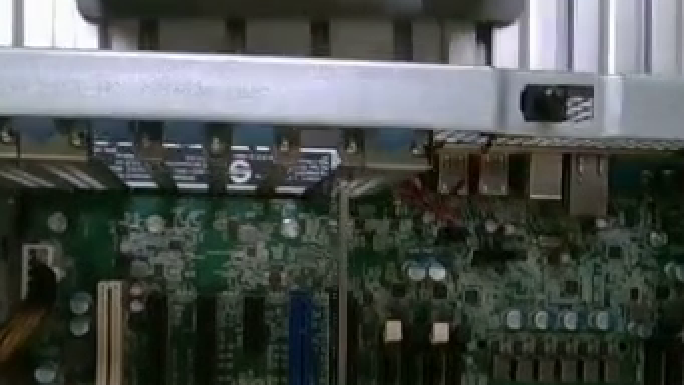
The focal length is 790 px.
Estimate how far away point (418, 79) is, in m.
0.20
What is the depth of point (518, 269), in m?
0.36
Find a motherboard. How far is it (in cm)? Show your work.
Position in the image: (502, 315)
Endpoints: (31, 378), (642, 378)
Size in pixels = 642 − 31 = 611 px
True size ≈ 27.6 cm
Depth = focal length × true size ÷ size in pixels = 790 × 27.6 ÷ 611 = 35.7 cm
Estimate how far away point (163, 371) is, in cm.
33.8
